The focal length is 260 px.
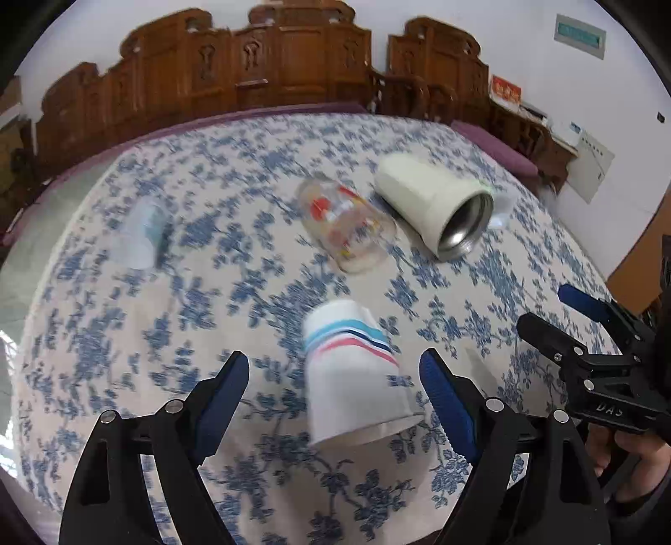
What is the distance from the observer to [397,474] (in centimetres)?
14.4

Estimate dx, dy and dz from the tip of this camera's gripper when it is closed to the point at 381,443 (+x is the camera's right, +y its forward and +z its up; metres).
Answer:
(0.034, 0.028, -0.080)

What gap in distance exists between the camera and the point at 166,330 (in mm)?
197

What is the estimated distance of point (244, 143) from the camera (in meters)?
0.446

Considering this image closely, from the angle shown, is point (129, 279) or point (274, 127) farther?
point (274, 127)

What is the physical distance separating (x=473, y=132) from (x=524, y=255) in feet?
3.649

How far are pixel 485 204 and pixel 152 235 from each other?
371mm

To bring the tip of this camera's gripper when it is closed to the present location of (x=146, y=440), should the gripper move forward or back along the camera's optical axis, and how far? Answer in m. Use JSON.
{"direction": "back", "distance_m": 0.075}

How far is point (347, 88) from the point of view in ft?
3.359

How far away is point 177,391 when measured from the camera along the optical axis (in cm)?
16.5

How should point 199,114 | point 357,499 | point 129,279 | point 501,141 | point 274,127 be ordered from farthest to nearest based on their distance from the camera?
point 501,141 > point 199,114 > point 274,127 > point 129,279 > point 357,499

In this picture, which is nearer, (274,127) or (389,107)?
(274,127)

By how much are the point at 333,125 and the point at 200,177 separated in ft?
1.143

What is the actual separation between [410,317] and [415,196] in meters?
0.125

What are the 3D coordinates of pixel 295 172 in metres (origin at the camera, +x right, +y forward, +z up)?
(-0.062, 0.368, 0.173)

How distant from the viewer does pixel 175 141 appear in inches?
18.82

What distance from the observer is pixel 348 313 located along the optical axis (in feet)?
0.538

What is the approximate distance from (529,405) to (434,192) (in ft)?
0.761

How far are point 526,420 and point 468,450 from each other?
0.076 ft

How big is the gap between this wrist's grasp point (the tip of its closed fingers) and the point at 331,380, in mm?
18

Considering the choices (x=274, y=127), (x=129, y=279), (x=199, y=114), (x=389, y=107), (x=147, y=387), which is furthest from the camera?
(x=199, y=114)

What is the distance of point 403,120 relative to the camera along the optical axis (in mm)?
637

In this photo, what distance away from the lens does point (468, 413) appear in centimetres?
7.0

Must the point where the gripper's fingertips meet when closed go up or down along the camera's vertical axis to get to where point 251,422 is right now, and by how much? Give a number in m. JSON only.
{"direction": "down", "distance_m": 0.065}

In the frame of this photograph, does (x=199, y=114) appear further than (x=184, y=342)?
Yes

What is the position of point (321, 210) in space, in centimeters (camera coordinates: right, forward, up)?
(-1.2, 23.4, 7.0)

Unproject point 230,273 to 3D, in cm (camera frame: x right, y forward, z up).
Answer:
(-10.4, 24.2, 1.1)
